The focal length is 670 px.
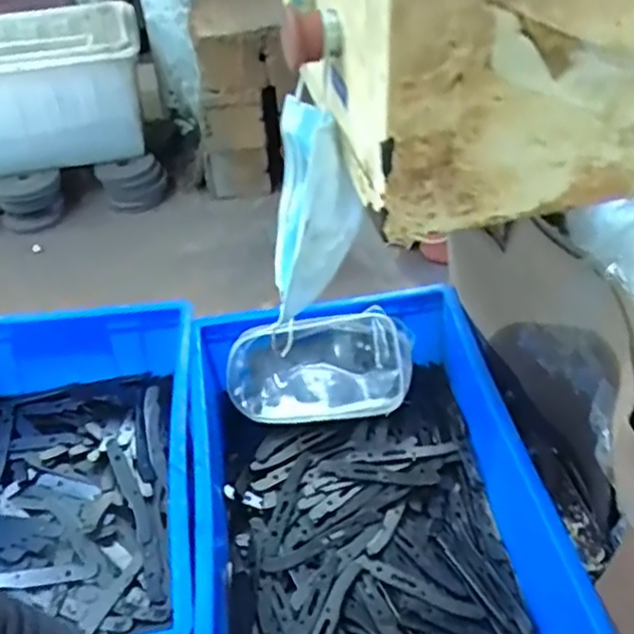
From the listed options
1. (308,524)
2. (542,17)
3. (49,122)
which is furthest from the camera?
(49,122)

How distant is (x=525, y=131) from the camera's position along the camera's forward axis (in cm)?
36.5

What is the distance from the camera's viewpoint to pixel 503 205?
0.397 meters

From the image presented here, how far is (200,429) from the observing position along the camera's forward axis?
2.029ft

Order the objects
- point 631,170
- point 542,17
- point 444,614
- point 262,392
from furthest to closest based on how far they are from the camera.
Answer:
1. point 262,392
2. point 444,614
3. point 631,170
4. point 542,17

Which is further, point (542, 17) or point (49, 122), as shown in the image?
point (49, 122)

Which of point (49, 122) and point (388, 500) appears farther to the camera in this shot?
point (49, 122)

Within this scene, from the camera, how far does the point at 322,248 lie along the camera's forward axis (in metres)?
0.470

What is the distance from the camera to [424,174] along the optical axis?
1.204 ft

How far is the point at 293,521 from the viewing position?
657mm

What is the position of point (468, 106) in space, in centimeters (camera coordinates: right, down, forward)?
(7.9, -10.9, 34.6)

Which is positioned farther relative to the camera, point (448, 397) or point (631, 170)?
point (448, 397)

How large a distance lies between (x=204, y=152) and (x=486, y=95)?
200.9 cm

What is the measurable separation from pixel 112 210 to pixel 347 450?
1624 millimetres

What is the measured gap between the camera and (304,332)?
71.2 centimetres

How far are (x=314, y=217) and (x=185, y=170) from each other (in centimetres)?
195.0

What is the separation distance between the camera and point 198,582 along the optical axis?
1.669 ft

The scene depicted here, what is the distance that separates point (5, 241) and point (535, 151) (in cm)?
186.9

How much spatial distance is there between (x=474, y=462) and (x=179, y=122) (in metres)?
1.901

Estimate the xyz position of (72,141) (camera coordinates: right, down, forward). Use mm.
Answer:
(-726, -520, 1981)

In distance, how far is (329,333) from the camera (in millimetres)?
724

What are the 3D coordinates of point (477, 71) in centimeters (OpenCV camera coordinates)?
(8.0, -12.3, 33.3)

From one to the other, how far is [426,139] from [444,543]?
0.432 meters
